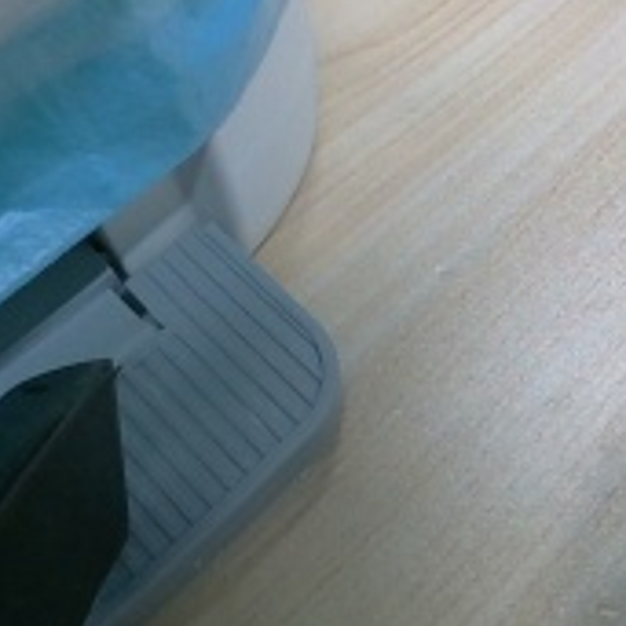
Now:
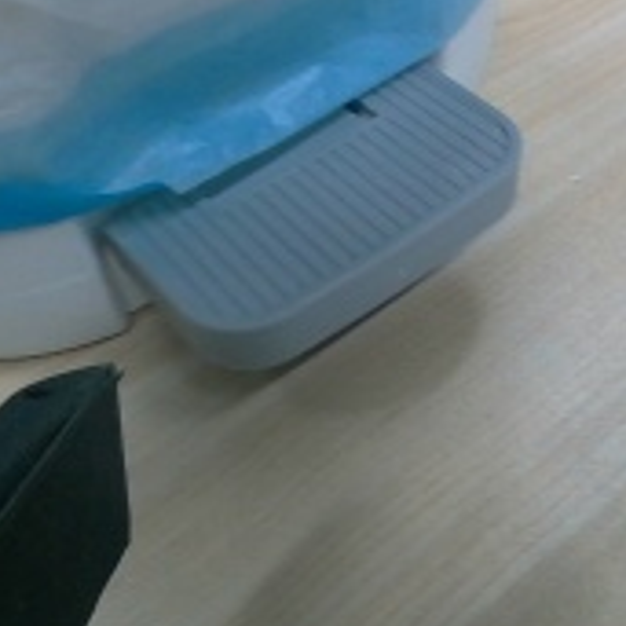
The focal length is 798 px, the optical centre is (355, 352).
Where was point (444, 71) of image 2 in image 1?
[230, 166]
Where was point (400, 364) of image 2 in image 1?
[210, 576]
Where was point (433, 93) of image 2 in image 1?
[202, 210]
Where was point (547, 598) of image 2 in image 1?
out of view
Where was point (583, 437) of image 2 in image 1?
out of view
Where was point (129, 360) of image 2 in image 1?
out of view
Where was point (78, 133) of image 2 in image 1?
out of view
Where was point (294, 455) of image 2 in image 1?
out of view
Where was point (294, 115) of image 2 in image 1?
out of view
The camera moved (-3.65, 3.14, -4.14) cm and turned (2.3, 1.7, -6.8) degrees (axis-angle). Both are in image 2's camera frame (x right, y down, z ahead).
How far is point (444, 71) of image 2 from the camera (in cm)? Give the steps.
In image 1: (230, 166)
Lens distortion: small
Corrected for the turn = (230, 166) rotated by (-2.3, -1.7, 6.8) degrees = (228, 184)
Shift in x = 228 - 444 = -216 px
Pixels from centre = 228 - 355 = -127 px
Depth = (focal length * move right - pixels from centre * move ahead) / shift = (798 * (-3.65) - (-127) * (-4.14)) / (-216) = (-2912.7 - 525.78) / (-216) = -3438.48 / (-216) = 15.9 cm
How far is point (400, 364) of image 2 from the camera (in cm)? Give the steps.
In image 1: (210, 576)
Lens distortion: small
Corrected for the turn = (210, 576) rotated by (-2.3, -1.7, 6.8) degrees = (156, 592)
Shift in x = 156 - 400 = -244 px
Pixels from centre = 156 - 355 = -199 px
Depth = (focal length * move right - pixels from centre * move ahead) / shift = (798 * (-3.65) - (-199) * (-4.14)) / (-244) = (-2912.7 - 823.86) / (-244) = -3736.56 / (-244) = 15.3 cm
